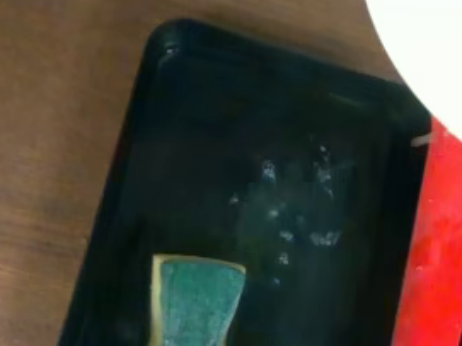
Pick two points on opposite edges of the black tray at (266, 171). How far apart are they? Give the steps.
True size ≈ 18.9 cm
Edges: (96, 226), (393, 314)
Apparent size = √((393 − 96)² + (314 − 226)²) = 310 px
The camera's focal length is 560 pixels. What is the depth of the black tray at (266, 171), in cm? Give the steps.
Depth = focal length × true size ÷ apparent size = 560 × 18.9 ÷ 310 = 34.1 cm
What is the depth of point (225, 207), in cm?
36.0
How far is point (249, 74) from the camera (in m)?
0.376
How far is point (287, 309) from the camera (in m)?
0.353
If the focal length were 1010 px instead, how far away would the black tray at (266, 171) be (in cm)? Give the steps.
Depth = focal length × true size ÷ apparent size = 1010 × 18.9 ÷ 310 = 61.6 cm
